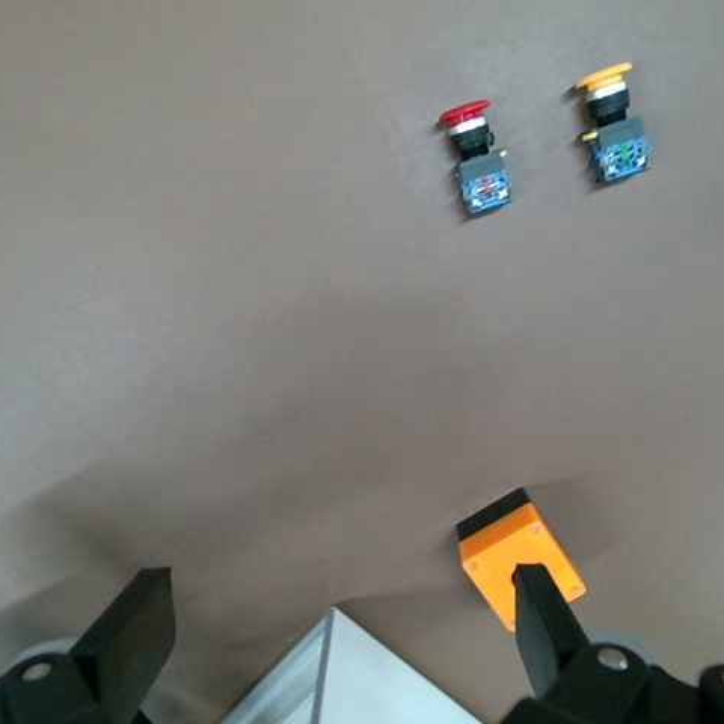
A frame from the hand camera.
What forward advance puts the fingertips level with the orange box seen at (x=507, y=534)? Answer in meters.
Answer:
0.287 meters
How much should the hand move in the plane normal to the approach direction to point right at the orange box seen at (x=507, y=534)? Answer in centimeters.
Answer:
right 11.3 centimeters, then down 11.0 centimeters
